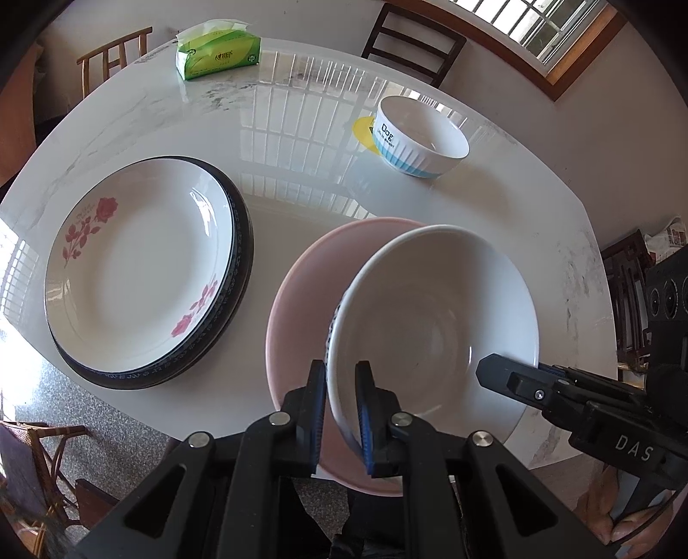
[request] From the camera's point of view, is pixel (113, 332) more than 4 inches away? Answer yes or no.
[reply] Yes.
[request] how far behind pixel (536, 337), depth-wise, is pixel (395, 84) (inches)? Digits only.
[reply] 10.3
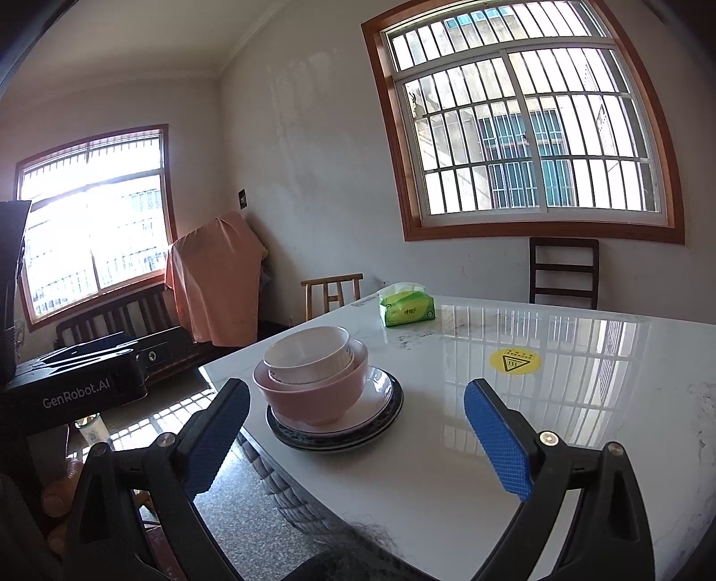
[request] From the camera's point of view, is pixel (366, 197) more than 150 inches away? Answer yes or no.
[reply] No.
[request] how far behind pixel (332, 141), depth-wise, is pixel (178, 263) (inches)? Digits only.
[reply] 16.2
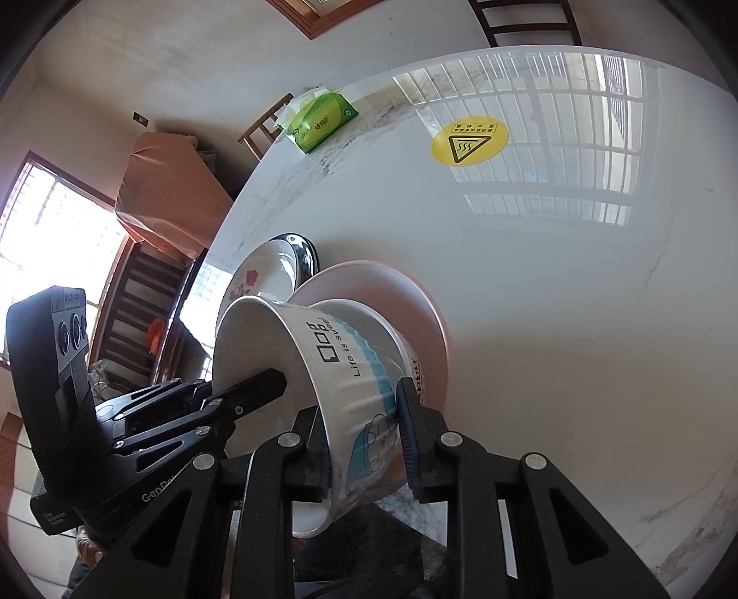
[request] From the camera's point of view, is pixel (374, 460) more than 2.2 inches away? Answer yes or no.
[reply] Yes.
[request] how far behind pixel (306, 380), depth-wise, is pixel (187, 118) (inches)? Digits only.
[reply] 50.4
